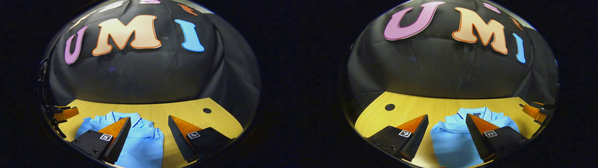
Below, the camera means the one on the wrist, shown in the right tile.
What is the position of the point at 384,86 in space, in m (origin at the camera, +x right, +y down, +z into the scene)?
(-0.360, 0.009, 0.308)

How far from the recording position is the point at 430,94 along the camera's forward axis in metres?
0.357

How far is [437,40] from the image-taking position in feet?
0.782

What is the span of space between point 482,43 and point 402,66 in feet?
1.206

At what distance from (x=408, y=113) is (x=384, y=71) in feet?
0.845

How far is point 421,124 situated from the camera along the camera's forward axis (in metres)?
0.096

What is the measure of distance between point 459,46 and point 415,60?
7.29 inches

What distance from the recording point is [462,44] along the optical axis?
0.839 feet

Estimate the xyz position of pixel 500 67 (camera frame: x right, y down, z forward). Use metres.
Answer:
(0.277, -0.111, 0.315)

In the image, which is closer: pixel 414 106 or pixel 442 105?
pixel 414 106

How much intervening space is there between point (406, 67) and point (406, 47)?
9.8cm

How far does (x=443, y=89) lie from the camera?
0.350 meters

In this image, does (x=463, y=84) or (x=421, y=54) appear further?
(x=463, y=84)

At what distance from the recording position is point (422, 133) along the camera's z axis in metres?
0.088

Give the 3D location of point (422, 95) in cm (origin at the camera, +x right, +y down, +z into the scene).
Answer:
(-13.1, 6.0, 35.7)

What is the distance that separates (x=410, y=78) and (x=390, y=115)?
0.676ft

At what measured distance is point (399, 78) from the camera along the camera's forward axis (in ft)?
0.971

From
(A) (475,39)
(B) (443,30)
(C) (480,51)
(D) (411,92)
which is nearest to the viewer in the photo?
(B) (443,30)

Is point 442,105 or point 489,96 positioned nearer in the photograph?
point 442,105

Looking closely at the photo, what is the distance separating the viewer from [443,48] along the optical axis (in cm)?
25.6

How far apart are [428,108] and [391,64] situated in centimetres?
28.6

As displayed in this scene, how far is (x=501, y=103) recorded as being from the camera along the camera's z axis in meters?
0.357

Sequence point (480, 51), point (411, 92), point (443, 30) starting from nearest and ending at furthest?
point (443, 30) < point (480, 51) < point (411, 92)
